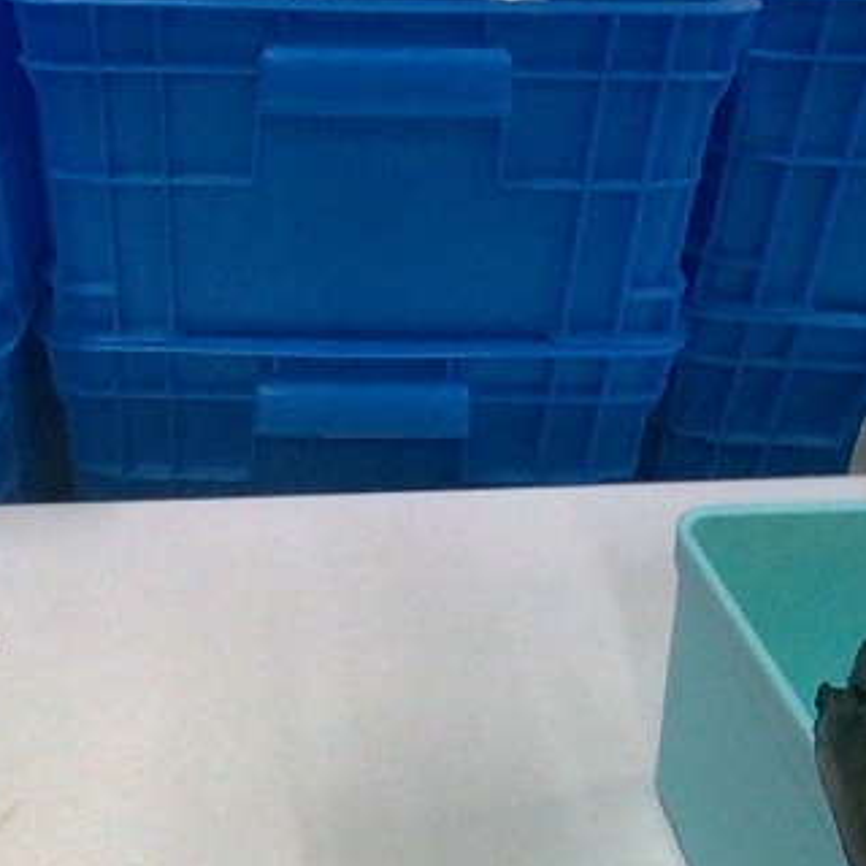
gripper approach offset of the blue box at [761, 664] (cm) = 12
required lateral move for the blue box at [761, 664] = right
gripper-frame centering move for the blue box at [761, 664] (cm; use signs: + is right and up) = (10, -11)
